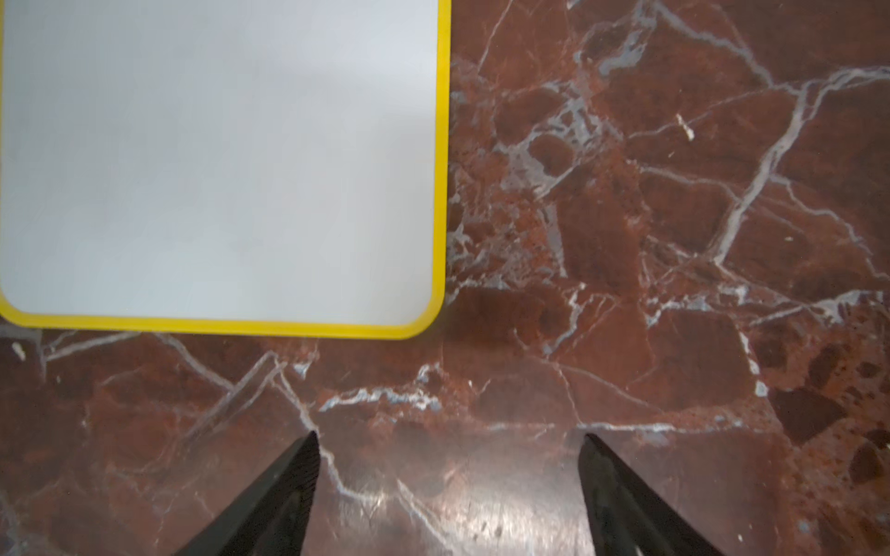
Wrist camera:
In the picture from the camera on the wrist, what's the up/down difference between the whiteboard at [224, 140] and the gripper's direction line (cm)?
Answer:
Up by 7.6 cm.
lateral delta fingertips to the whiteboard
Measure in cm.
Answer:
Left by 9.9 cm.
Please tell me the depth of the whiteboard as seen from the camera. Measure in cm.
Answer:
14.0 cm.
